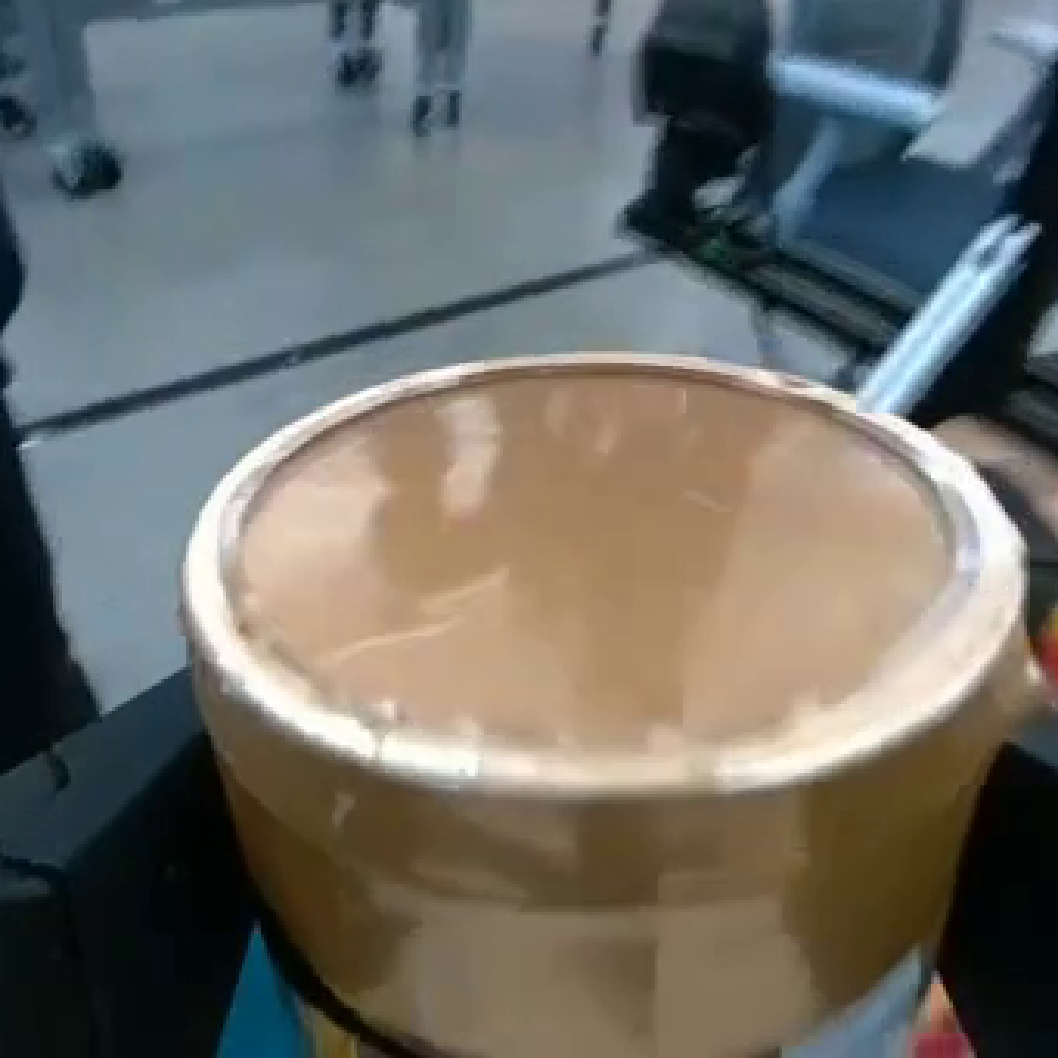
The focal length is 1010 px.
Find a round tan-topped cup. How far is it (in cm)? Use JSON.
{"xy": [591, 851], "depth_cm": 6.1}
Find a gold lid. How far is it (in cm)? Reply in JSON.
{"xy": [563, 494], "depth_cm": 9.3}
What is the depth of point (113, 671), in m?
1.407
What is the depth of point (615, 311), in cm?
239.8
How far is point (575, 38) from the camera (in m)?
4.135
